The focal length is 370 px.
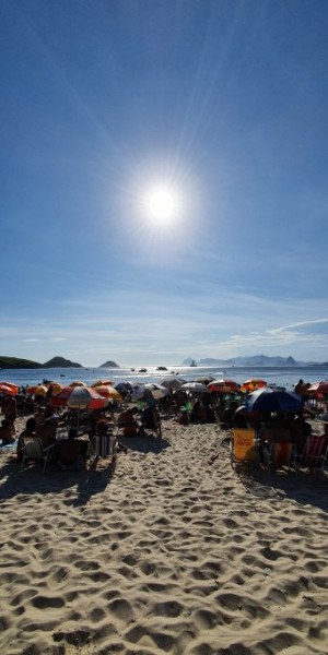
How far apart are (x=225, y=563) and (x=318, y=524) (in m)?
1.95

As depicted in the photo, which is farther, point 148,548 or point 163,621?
point 148,548

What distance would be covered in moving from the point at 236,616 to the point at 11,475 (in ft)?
20.1

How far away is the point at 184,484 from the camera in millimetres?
7348

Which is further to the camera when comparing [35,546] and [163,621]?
[35,546]

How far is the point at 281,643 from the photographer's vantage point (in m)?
3.06

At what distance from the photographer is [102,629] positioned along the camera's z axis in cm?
321

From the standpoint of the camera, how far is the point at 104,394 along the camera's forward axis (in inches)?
525

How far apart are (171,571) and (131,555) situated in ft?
1.96

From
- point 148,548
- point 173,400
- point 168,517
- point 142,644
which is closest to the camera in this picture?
point 142,644

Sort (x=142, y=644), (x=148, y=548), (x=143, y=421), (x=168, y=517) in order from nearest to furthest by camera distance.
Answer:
(x=142, y=644) < (x=148, y=548) < (x=168, y=517) < (x=143, y=421)

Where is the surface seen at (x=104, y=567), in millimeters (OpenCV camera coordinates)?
(-676, 2721, 4211)

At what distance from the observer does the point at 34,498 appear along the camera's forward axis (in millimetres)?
6574

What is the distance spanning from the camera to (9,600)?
362 centimetres

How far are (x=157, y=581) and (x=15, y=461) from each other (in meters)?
6.14

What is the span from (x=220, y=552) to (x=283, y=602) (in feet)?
3.43

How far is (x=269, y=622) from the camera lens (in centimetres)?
331

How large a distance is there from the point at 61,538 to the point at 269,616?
110 inches

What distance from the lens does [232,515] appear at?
5691 mm

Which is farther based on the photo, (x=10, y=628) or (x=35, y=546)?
(x=35, y=546)

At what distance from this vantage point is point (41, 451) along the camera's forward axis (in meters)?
8.37

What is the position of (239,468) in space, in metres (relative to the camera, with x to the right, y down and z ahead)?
(1.74, 3.23, 8.48)

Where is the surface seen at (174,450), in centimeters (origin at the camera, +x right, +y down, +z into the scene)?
(30, 356, 1073)
